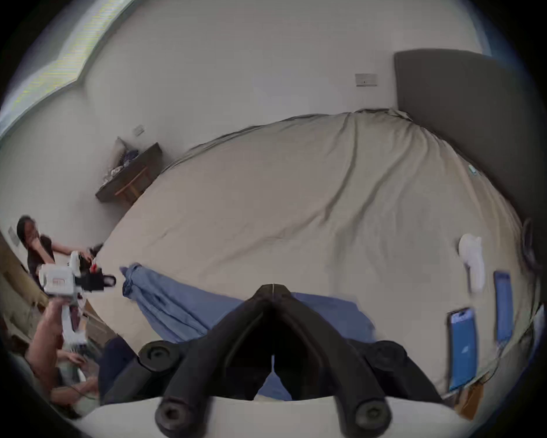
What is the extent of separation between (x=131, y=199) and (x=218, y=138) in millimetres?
1081

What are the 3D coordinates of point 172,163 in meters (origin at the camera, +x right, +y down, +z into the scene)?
(-0.900, -0.493, 1.246)

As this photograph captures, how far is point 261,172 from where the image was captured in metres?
0.611

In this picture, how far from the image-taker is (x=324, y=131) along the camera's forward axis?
78.0 cm

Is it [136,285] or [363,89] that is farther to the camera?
[363,89]

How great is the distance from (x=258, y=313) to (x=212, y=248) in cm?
36.1

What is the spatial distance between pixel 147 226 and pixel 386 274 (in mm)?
850

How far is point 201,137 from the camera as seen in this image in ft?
4.376

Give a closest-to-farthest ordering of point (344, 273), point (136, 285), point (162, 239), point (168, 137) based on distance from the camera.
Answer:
1. point (344, 273)
2. point (136, 285)
3. point (162, 239)
4. point (168, 137)

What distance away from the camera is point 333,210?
0.383m

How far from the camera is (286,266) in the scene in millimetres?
315

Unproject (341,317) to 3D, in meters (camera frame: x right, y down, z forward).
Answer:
(0.106, 0.154, 0.216)

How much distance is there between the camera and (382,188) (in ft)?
1.271

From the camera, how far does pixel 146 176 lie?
1332mm

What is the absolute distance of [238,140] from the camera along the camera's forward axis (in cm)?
106.2

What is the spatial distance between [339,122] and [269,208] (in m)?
0.809

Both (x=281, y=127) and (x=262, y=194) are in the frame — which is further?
(x=281, y=127)

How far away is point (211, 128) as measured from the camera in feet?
4.138

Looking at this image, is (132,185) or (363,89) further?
(132,185)

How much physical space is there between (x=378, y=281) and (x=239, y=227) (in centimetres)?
34.6

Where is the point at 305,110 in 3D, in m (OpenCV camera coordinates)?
(0.249, -0.822, 1.078)

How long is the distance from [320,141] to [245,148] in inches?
16.66

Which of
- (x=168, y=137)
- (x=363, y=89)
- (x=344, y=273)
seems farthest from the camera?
(x=168, y=137)
